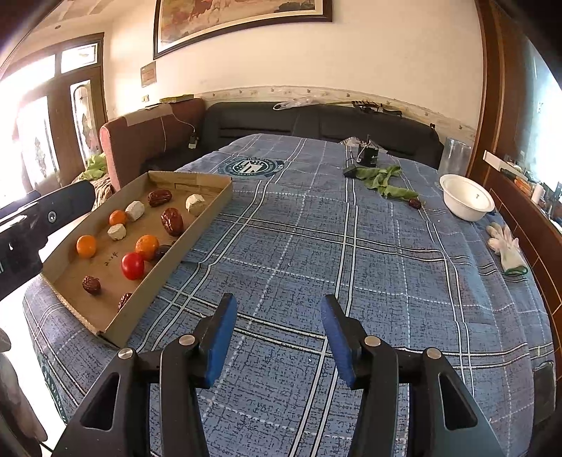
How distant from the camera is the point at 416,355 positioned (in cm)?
6.4

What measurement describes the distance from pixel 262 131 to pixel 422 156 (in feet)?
3.602

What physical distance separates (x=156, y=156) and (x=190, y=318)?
5.302 ft

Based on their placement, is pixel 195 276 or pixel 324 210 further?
pixel 324 210

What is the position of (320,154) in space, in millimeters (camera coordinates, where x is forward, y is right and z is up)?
(577, 125, 254)

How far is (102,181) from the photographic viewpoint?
1496mm

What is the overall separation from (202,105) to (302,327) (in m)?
2.063

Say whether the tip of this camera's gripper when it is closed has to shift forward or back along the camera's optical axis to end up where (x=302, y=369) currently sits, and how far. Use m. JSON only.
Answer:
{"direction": "forward", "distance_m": 0.026}

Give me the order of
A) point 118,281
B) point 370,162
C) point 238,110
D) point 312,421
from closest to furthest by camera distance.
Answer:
point 312,421, point 118,281, point 370,162, point 238,110

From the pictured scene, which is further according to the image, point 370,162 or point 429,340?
point 370,162

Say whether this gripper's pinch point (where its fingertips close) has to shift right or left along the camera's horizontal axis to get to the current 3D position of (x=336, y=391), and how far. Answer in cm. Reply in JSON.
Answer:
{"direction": "right", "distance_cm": 4.6}

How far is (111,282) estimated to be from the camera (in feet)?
0.678

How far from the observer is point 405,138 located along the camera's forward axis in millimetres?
1075

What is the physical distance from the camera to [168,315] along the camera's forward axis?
189 millimetres

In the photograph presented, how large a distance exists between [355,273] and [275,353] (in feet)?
0.434

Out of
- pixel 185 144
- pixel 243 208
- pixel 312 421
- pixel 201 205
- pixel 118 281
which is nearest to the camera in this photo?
pixel 312 421

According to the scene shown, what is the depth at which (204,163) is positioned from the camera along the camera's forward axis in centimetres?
50.7

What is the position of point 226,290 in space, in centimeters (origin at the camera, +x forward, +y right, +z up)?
(22.0, -5.4, -5.0)

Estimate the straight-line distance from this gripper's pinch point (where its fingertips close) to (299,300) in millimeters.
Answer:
88

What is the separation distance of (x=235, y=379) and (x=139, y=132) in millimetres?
1653

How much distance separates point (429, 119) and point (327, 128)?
2.587ft

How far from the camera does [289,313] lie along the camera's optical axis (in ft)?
0.656

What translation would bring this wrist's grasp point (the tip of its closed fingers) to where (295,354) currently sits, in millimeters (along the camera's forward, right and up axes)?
(38, 15, -58)

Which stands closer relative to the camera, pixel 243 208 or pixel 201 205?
pixel 201 205

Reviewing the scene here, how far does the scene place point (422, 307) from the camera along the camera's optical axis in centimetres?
19.5

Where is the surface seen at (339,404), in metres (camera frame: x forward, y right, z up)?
(0.129, 0.049, -0.127)

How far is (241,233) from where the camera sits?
29.4 centimetres
